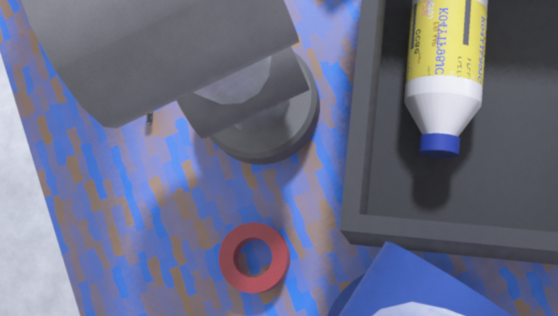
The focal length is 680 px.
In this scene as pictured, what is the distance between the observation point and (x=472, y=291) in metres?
0.33

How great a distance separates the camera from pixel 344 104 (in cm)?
57.5

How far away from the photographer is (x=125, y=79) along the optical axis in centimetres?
24.4

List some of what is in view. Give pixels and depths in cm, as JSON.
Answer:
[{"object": "bottle", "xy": [445, 65], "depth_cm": 50.4}]

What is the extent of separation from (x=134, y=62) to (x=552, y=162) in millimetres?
400

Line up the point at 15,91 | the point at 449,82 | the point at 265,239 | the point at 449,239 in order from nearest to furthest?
the point at 449,239 → the point at 449,82 → the point at 265,239 → the point at 15,91

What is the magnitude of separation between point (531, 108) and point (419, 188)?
0.11 m

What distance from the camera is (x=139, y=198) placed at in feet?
1.93

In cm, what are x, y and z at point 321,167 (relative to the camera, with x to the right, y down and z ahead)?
(3.6, 0.8, 56.7)

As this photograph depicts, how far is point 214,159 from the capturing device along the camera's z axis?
58.4cm

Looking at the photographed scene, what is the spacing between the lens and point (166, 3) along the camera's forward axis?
232 millimetres

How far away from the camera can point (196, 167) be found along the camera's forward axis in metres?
0.58

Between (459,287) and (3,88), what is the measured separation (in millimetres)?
1192

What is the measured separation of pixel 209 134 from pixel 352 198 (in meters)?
0.11

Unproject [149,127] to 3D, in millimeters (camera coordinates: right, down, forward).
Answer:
(-114, -27, 599)

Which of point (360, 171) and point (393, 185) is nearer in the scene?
point (360, 171)

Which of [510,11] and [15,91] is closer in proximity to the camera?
[510,11]

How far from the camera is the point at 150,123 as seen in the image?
0.59 metres
